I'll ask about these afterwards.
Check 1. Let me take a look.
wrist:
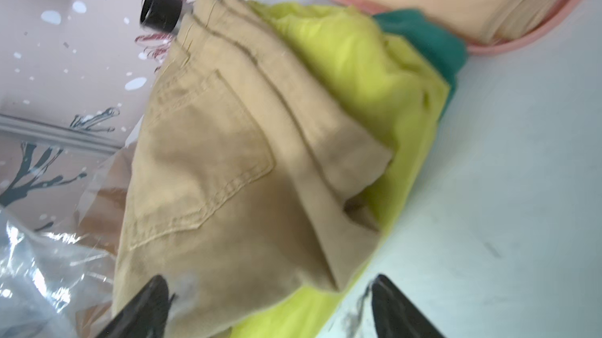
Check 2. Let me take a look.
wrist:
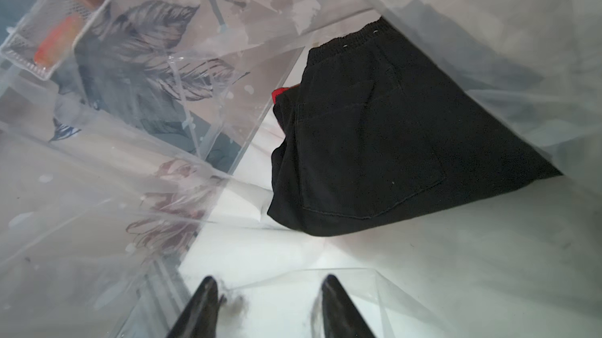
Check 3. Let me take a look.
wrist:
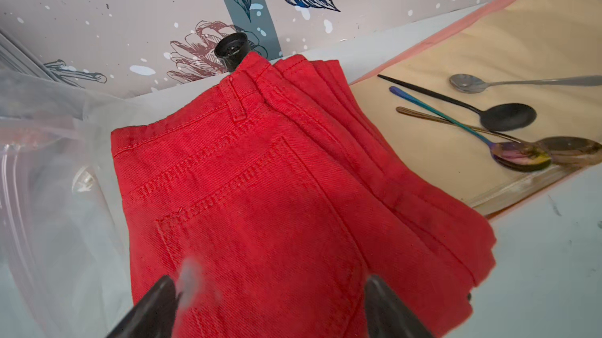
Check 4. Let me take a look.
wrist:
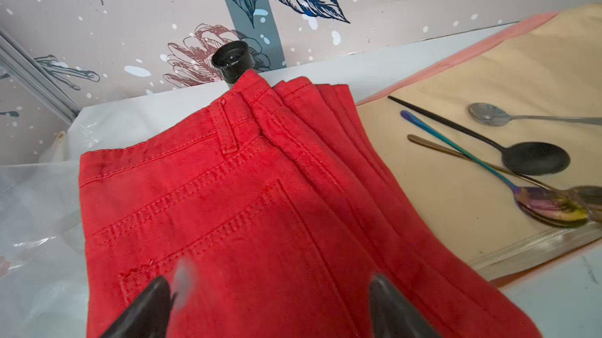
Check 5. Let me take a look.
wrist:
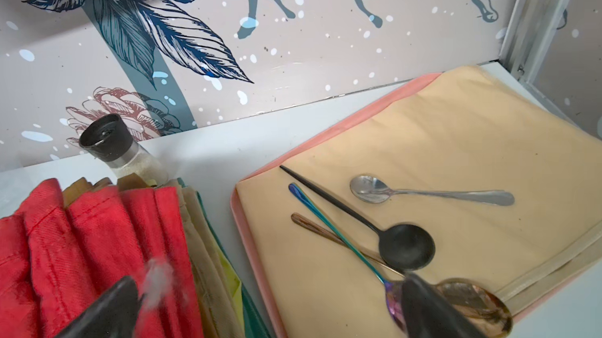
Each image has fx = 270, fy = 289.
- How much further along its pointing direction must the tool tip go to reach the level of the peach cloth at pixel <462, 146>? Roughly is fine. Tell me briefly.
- 24 centimeters ahead.
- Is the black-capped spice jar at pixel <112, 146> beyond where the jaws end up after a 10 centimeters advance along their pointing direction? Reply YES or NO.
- YES.
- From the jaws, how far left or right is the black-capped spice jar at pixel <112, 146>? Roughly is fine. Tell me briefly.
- Looks like 21 centimeters to the left.
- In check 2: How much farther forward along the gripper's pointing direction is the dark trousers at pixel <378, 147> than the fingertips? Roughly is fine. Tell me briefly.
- Estimated 20 centimeters.
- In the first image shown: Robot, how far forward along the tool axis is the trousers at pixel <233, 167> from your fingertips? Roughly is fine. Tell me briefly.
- 8 centimeters in the pointing direction.
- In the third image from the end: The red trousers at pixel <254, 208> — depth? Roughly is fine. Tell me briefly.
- Roughly 21 centimeters.
